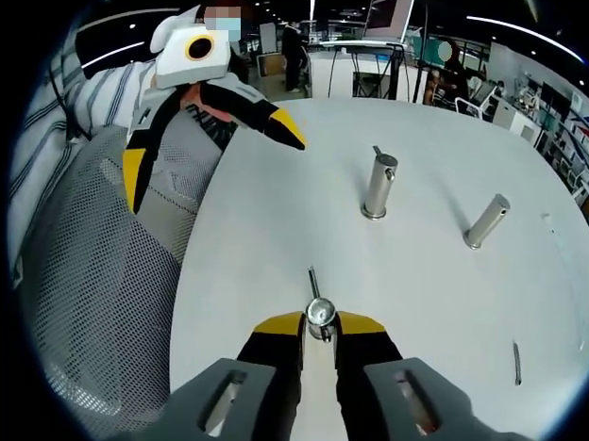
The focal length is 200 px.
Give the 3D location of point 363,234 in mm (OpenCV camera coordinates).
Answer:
(65, 13, 179)

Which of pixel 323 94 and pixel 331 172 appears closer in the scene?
pixel 331 172

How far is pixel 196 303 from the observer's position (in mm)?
152

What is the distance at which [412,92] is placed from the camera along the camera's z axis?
1388mm

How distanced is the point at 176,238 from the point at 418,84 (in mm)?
2028

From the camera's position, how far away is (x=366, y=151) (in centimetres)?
26.7

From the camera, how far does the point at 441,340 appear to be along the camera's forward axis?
0.104 meters

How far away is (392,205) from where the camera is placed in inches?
7.75

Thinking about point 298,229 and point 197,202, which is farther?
point 197,202

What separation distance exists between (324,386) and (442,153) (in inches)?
14.32

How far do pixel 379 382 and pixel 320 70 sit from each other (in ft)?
6.988

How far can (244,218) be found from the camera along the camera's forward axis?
20.9cm

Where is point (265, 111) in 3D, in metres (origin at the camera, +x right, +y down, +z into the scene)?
(-0.030, -0.107, 0.175)

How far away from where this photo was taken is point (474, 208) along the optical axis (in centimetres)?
17.9

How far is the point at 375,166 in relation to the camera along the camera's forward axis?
153 millimetres

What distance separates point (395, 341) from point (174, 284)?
234 millimetres

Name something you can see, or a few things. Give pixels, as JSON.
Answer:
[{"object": "loose cotter pin", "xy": [515, 363]}]

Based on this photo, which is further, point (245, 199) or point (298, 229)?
point (245, 199)
